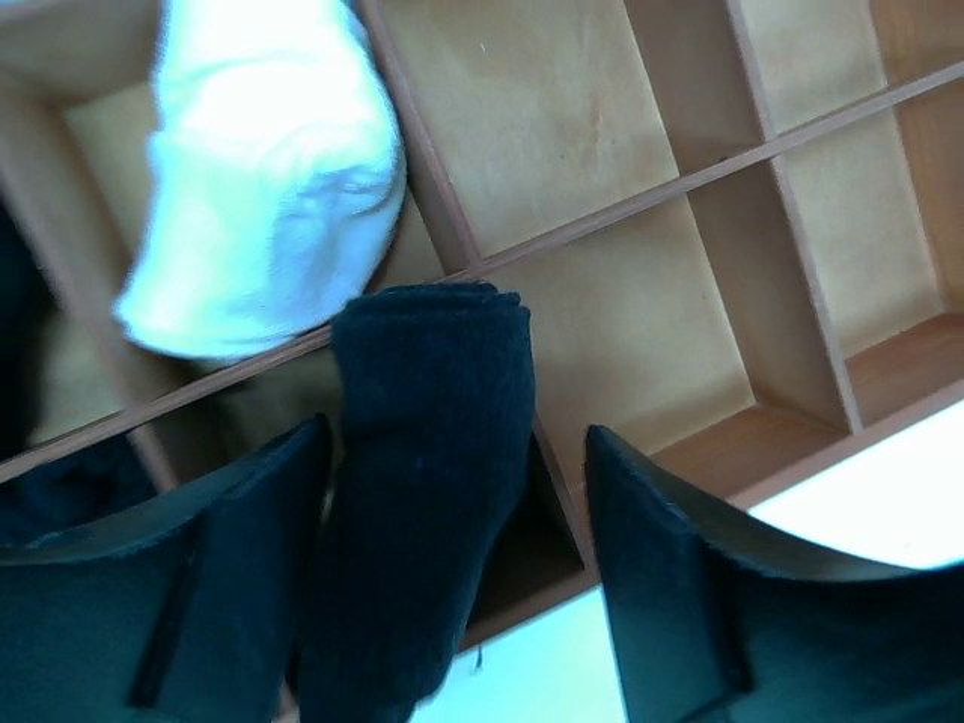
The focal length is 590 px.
Q1. Which of the white sock near column 264, row 181 or the rolled black sock near column 430, row 407 does not have the other one to its left, from the camera's view?
A1. The white sock.

Q2. Packing a shelf left to right in the order shown in the photo, does the white sock near column 264, row 181 go in before or after the rolled black sock near column 430, row 407?
A2. Before.

Q3. If the image is read out row by row starting from the top, is the white sock near column 264, row 181 reached before the rolled black sock near column 430, row 407?
A3. Yes.

